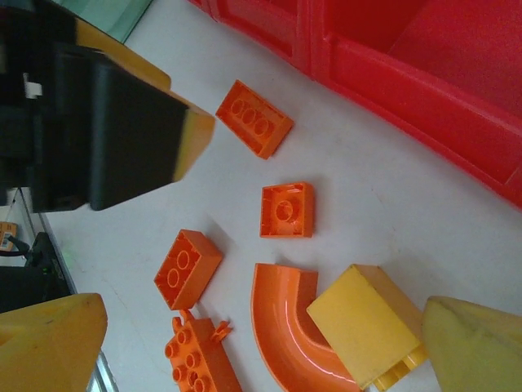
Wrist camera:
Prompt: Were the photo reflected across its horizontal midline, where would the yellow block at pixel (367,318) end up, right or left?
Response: right

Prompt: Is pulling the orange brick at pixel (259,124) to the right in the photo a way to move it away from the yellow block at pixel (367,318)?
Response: no

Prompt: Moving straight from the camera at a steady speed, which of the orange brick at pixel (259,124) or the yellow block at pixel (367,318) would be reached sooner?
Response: the yellow block

